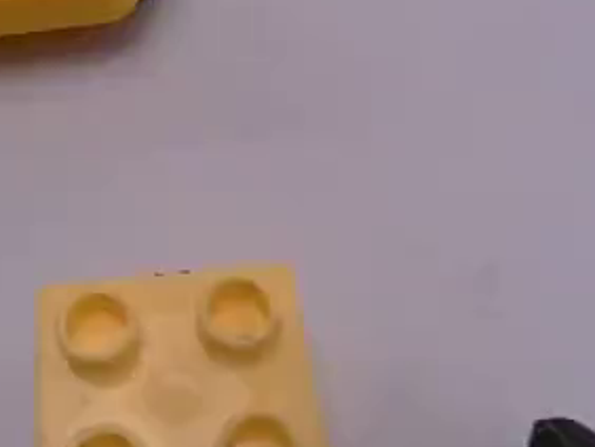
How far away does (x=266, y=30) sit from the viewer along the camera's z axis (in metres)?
0.15

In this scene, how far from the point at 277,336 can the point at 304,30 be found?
7.4 centimetres

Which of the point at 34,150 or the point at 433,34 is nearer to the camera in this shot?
the point at 34,150

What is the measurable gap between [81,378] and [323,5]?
0.301ft

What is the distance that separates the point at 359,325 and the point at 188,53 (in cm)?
5.8

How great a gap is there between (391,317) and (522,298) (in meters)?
0.02

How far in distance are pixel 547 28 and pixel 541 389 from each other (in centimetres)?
7.1

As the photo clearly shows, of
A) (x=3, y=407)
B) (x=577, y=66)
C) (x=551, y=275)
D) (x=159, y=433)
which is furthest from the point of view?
(x=577, y=66)

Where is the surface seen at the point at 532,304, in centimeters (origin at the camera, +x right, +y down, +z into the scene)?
(3.4, 1.2, 13.1)

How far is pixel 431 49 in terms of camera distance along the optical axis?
6.08 inches

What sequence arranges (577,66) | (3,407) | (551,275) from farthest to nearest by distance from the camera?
(577,66) → (551,275) → (3,407)

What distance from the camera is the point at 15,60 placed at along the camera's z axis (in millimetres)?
143

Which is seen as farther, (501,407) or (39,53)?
(39,53)

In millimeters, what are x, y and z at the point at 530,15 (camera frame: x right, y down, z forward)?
(43, -39, 161)

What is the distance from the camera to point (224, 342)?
96 mm

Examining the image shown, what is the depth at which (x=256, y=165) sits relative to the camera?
138 millimetres

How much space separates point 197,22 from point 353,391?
0.241 ft

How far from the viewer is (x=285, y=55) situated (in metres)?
0.15

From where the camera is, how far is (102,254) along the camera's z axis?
126 mm

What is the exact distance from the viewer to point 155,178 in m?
0.13

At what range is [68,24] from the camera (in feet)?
0.44

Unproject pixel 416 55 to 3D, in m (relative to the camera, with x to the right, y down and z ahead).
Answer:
(0.021, -0.031, 0.153)

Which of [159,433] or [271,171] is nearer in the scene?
[159,433]
